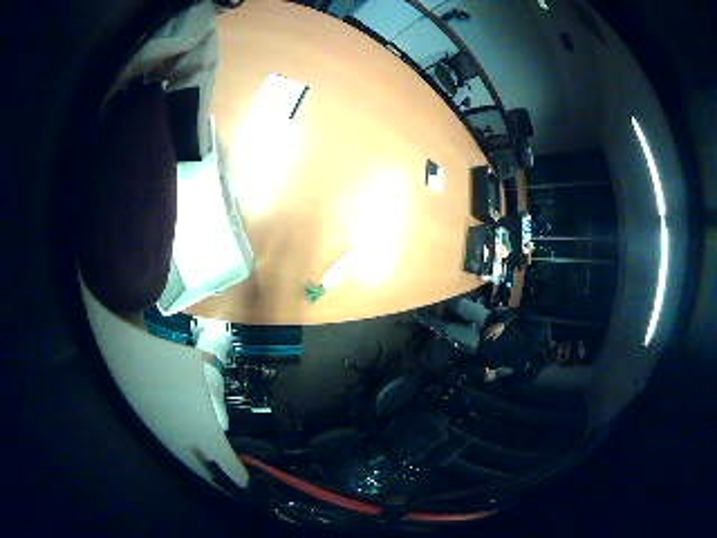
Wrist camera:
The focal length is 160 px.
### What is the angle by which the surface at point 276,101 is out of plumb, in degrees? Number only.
89

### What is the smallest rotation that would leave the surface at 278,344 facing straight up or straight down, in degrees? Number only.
5

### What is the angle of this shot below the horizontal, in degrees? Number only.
59

